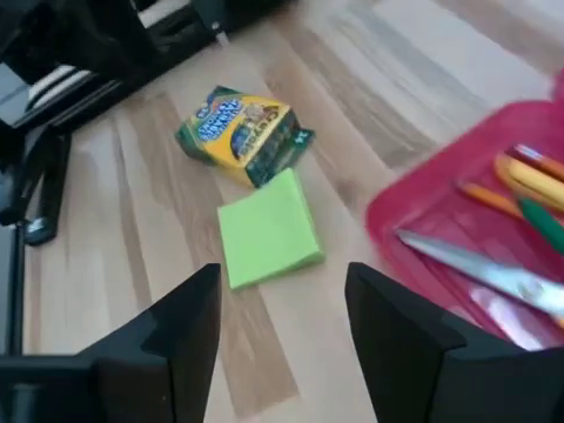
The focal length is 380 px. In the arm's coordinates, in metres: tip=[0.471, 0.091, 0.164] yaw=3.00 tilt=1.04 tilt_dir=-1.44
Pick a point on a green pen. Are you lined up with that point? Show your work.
Green pen: at (561, 236)
Where the gripper would land, going straight down: (376, 384)
Offset right in the image ~ 0.122 m
Offset up in the image ~ 0.069 m
Image right, in the arm's axes = (cos(yaw), sin(yaw)) = (cos(3.00), sin(3.00)) = (-0.990, 0.141)
Image up, in the arm's axes = (-sin(yaw), cos(yaw)) = (-0.141, -0.990)
Move = offset right * image right + offset up * image up = 0.122 * (-0.990, 0.141) + 0.069 * (-0.141, -0.990) = (-0.131, -0.051) m
Target = tip + move = (0.471, 0.091) + (-0.131, -0.051) = (0.340, 0.040) m
Distance to move = sqrt((-0.131)**2 + (-0.051)**2) = 0.141 m
Lined up (within 0.02 m)? 0.141 >= 0.02, so no
